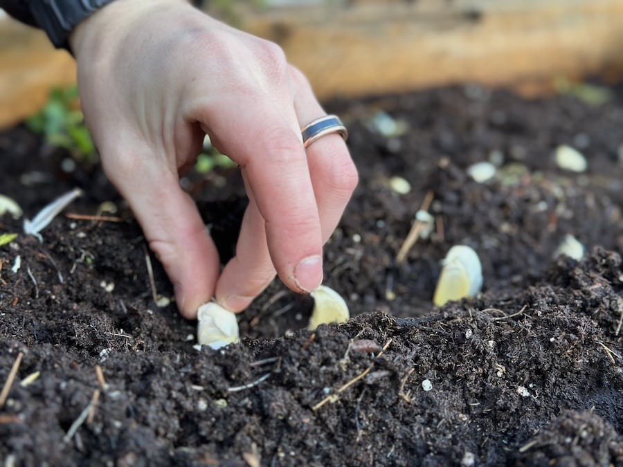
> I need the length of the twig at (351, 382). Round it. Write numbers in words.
four centimetres
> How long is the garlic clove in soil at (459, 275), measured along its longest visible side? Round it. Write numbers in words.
three centimetres
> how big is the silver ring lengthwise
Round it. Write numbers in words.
two centimetres
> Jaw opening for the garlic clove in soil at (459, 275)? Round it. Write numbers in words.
two centimetres
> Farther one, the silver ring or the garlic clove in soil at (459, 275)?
the garlic clove in soil
